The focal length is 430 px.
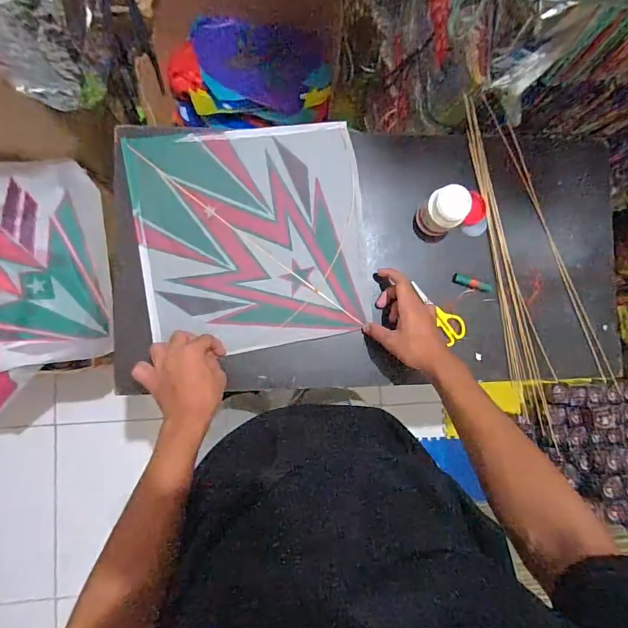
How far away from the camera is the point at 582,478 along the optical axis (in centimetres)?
121.4

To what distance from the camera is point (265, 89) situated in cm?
125.1

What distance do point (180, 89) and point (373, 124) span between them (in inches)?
22.17

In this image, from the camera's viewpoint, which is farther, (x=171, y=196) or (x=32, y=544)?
(x=32, y=544)

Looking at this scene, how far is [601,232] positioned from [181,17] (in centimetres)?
116.1

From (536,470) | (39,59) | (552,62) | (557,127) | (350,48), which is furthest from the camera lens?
(350,48)

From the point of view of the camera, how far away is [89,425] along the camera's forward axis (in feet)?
4.40

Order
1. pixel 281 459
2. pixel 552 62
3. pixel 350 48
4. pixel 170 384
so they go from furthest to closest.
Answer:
pixel 350 48, pixel 552 62, pixel 170 384, pixel 281 459

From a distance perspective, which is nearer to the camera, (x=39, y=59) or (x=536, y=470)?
(x=536, y=470)

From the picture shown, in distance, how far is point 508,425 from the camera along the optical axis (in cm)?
46.4

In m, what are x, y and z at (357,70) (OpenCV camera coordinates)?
(0.127, -0.707, 1.244)

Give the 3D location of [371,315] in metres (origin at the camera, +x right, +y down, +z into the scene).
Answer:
(0.089, 0.002, 0.656)

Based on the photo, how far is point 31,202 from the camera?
855mm

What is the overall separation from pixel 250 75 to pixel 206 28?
15.6cm

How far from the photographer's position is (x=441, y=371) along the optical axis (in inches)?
20.90

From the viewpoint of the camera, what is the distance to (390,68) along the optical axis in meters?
1.07

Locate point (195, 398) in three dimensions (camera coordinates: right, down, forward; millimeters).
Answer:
(-144, 103, 516)

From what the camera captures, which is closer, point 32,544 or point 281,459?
point 281,459

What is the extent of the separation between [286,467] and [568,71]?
2.575ft

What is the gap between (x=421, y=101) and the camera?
92.5 centimetres

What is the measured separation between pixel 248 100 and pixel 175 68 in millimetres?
229

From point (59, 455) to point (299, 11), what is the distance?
4.781 ft

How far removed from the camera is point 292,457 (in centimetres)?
48.4
